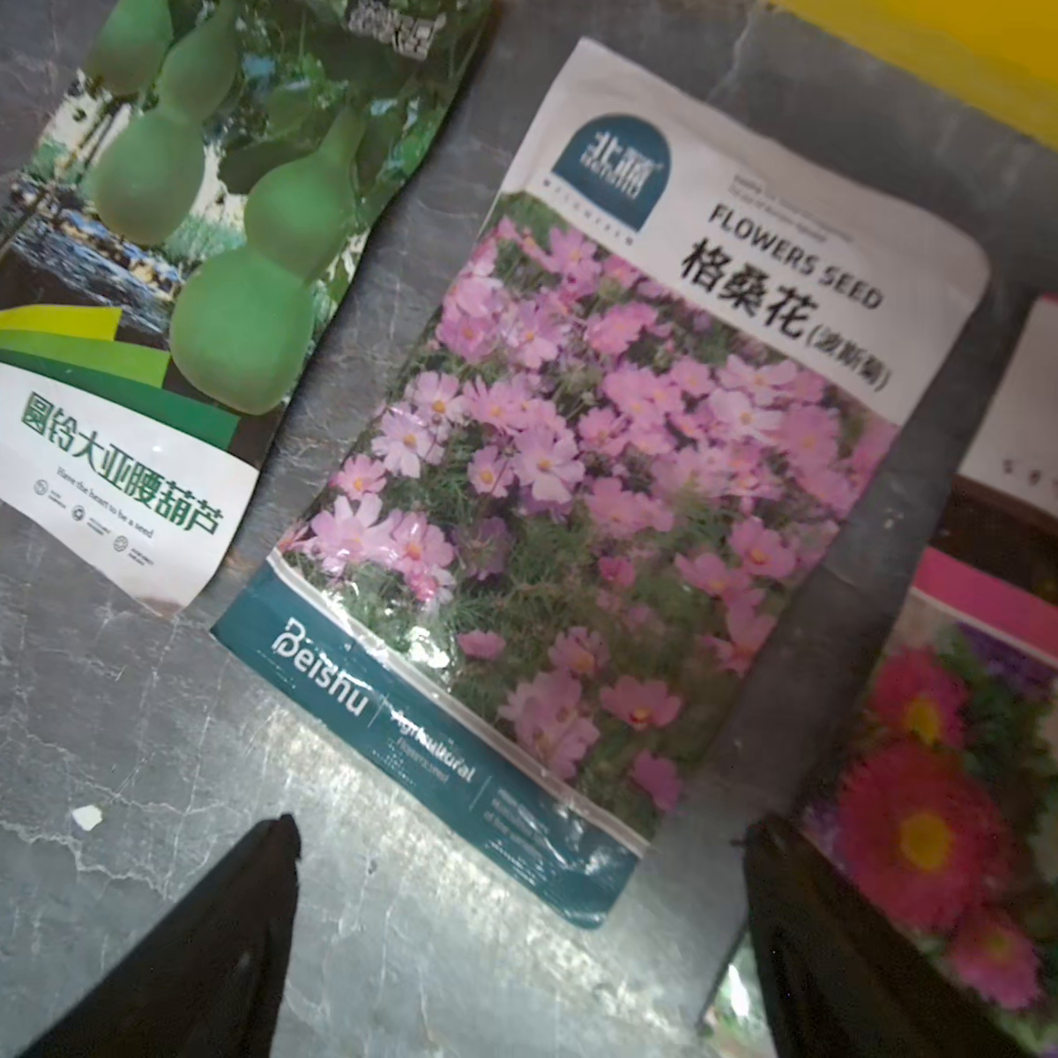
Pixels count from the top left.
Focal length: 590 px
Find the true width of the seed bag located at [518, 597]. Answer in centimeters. About 10.3 cm across.
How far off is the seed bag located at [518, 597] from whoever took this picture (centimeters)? It's about 14.0 cm away.
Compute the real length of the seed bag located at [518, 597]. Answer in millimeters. Roughly 168 mm.
